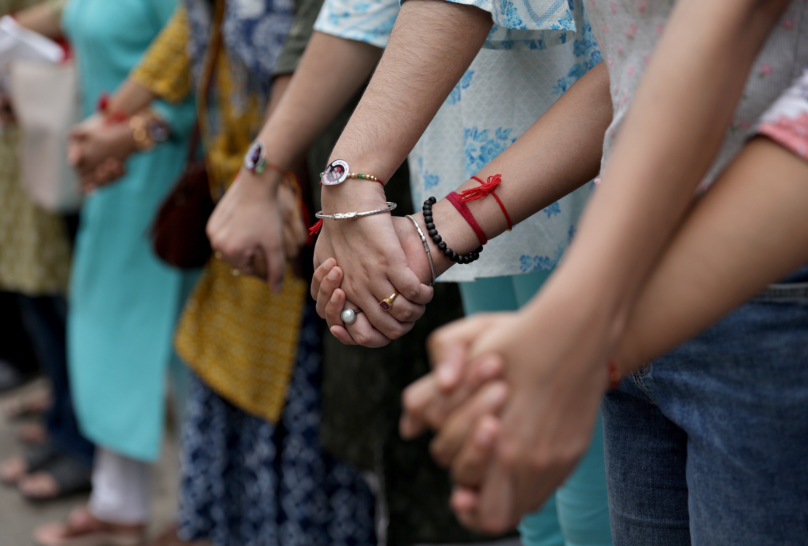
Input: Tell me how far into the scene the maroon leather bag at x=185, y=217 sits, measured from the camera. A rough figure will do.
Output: 1.44 meters
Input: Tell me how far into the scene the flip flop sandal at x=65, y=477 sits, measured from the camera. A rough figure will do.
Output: 2.09 meters
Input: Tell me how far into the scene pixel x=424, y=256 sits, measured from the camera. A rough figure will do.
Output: 0.90 meters
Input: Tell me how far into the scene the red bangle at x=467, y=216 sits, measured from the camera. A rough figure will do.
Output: 0.90 meters
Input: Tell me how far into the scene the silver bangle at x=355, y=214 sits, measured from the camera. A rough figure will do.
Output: 0.90 meters
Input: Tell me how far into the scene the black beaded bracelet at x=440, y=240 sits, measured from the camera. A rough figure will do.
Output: 0.90 meters
